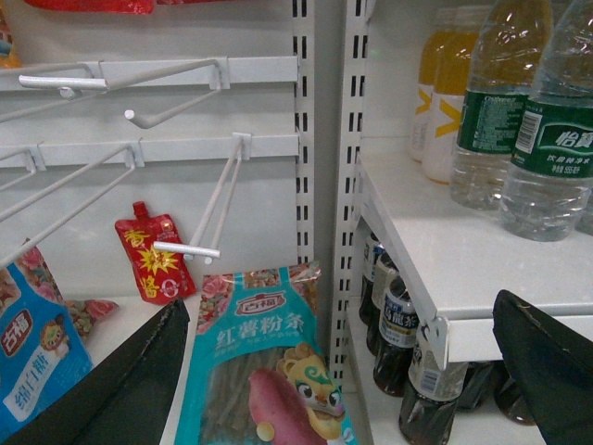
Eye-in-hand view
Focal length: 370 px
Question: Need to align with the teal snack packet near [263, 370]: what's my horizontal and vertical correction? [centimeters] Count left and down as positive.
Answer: [+5.6, +29.3]

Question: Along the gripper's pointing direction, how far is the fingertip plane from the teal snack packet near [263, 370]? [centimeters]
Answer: 22.1

